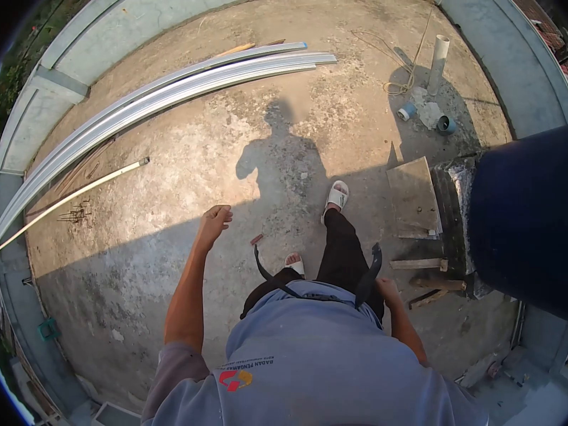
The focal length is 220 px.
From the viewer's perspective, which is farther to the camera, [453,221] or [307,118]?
[307,118]

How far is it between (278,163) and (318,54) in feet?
2.935

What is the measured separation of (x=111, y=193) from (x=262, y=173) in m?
1.356

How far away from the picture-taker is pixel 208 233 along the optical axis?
51.1 cm

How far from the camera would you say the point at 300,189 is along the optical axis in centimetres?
132.2

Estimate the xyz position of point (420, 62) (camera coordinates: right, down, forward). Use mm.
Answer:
(1085, -1256, 1195)

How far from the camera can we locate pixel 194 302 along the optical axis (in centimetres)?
41.7

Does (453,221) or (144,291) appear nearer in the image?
(453,221)

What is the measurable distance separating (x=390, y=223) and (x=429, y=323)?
849 mm

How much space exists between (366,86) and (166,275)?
1.962 m

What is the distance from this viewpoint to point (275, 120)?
1.315m

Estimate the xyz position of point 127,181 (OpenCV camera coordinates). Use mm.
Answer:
(-1252, -265, 1395)

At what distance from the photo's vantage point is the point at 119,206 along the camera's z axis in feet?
4.630

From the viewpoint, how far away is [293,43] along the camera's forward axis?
133.9 centimetres

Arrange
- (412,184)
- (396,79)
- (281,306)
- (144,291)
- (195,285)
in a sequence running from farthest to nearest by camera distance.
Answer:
(144,291)
(396,79)
(412,184)
(195,285)
(281,306)

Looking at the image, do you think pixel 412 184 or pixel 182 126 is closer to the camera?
pixel 412 184

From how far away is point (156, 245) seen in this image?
1.349 metres

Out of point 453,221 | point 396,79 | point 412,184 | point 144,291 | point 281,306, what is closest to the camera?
point 281,306

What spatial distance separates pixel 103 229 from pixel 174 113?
115.5cm

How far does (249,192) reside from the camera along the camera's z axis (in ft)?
4.333

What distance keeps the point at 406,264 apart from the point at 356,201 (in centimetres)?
49.3

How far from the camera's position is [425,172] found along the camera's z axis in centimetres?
93.6

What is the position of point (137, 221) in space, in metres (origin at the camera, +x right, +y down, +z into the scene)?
(-1.108, 0.049, 1.379)
